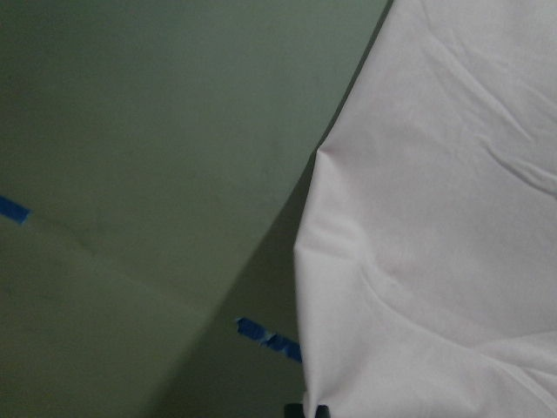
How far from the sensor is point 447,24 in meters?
0.27

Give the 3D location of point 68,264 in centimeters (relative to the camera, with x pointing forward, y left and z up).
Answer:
(25.3, 13.2, -3.3)

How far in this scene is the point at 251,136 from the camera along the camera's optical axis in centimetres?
26.1

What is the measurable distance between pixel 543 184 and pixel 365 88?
0.14 m

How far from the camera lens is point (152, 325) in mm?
255

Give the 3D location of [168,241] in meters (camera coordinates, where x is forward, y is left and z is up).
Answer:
(0.257, 0.070, -0.019)

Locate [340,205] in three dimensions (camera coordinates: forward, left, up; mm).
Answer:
(261, -40, 4)

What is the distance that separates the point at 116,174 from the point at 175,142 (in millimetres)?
42

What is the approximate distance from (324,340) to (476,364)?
11.9cm

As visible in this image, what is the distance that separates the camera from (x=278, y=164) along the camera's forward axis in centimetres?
26.2

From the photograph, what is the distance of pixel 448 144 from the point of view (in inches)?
10.53

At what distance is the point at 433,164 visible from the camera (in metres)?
0.27

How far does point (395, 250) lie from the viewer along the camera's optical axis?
265mm

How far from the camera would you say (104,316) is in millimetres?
253

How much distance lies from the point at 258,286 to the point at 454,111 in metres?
0.17

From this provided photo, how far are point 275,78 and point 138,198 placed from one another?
0.12 meters

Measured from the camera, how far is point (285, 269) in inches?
10.19

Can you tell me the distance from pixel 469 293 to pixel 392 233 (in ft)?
0.21
